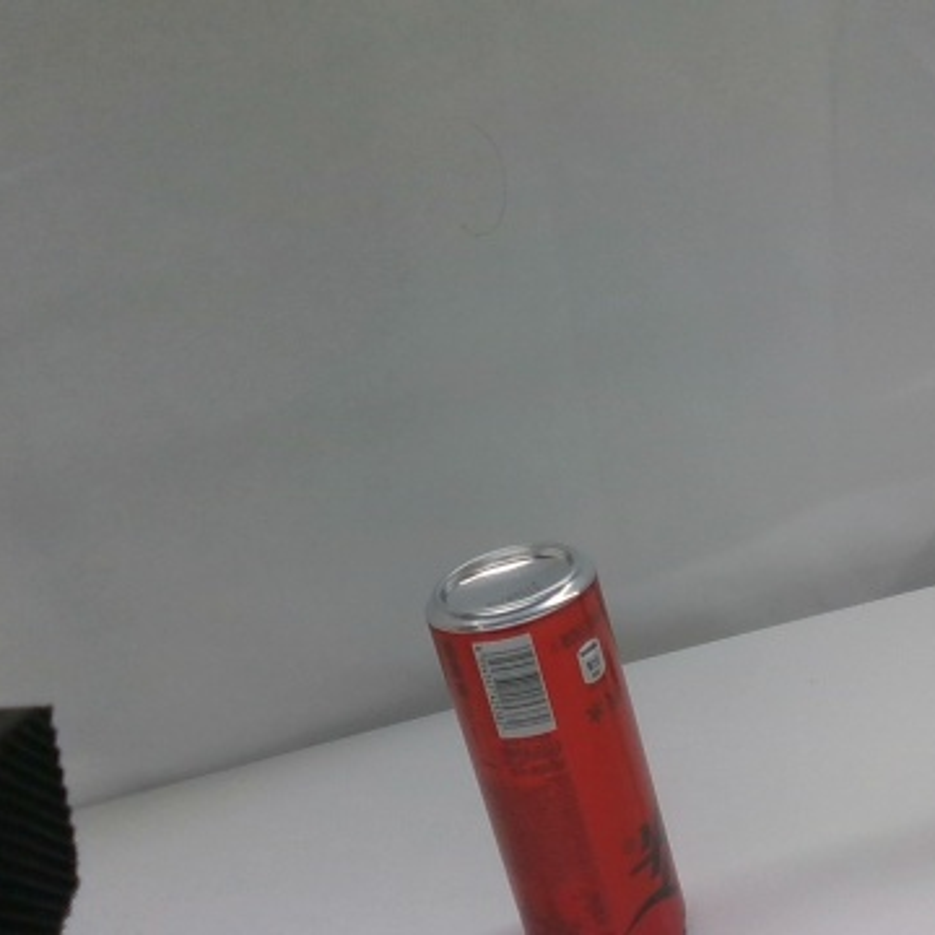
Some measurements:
> What depth would a depth sensor at the camera report for the red can, in cm?
34.5 cm
